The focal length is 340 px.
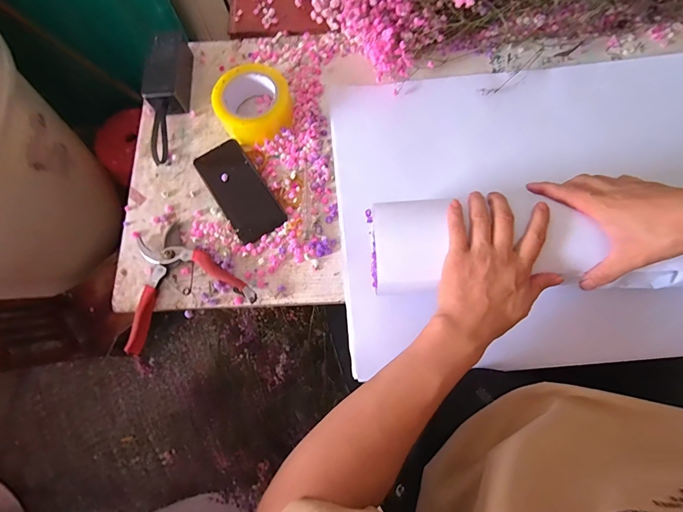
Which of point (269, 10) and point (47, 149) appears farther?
point (47, 149)

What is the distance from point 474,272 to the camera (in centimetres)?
34.5

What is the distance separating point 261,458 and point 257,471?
2.7 centimetres

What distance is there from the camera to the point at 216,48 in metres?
0.61

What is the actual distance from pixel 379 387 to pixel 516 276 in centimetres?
17.7

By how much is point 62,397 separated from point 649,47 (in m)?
1.63

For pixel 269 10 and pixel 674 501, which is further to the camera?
pixel 269 10

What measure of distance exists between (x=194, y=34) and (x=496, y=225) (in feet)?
3.28

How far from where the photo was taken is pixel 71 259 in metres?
0.98

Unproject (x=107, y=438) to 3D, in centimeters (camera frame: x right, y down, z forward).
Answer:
(-70.1, 54.8, 102.0)

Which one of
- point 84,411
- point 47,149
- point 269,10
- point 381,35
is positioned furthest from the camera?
point 84,411

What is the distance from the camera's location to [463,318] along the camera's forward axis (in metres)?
0.33

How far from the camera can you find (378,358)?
44.8 centimetres

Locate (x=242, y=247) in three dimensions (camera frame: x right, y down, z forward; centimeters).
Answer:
(-14.2, -1.2, 48.9)

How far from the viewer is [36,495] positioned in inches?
38.75

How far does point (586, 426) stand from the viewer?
0.30 meters

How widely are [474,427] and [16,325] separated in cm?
100.5

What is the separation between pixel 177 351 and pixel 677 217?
1.17 meters

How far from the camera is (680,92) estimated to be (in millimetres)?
538

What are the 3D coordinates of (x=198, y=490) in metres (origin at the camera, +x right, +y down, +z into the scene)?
(-0.392, 0.644, 0.932)

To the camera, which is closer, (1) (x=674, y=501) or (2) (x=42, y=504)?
(1) (x=674, y=501)

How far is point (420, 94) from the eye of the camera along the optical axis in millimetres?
545

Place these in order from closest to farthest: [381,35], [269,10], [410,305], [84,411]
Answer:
[410,305]
[381,35]
[269,10]
[84,411]
